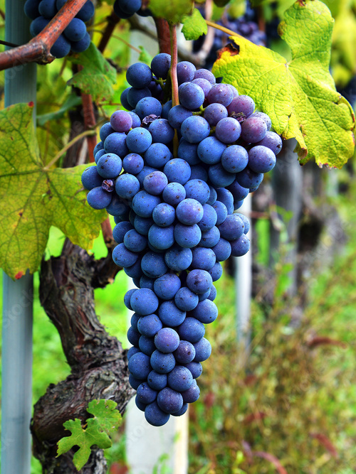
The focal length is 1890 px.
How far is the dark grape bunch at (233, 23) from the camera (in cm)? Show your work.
Opposite edges: (193, 43), (262, 16)
Physical size ~ 7.0 cm
Size in pixels = sqrt((262 - 193)**2 + (43 - 16)**2) = 74 px
Distance = focal length * physical size / size in pixels = 1890 * 7.0 / 74 = 178.8 cm
